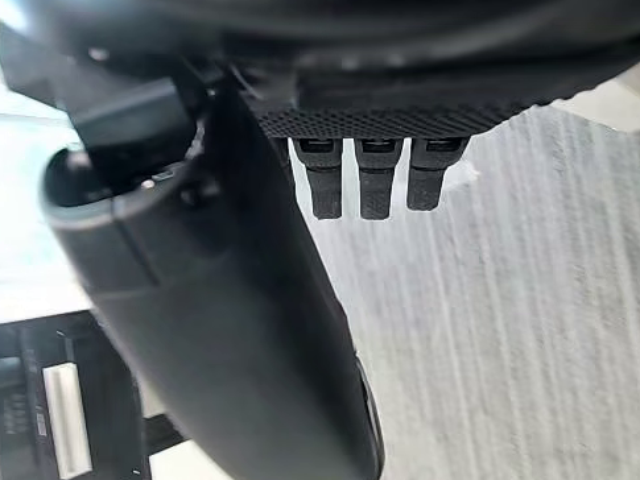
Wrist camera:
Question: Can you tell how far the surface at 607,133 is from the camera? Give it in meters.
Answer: 0.558 m.

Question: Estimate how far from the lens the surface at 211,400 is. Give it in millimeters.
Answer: 62 mm.

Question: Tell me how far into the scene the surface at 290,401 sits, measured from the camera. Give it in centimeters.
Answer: 6.3 cm.

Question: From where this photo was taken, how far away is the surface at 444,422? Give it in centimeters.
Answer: 84.4 cm.

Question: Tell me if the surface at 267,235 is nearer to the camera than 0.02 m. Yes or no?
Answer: No.

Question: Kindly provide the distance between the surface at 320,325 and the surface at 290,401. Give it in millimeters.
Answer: 13 mm.

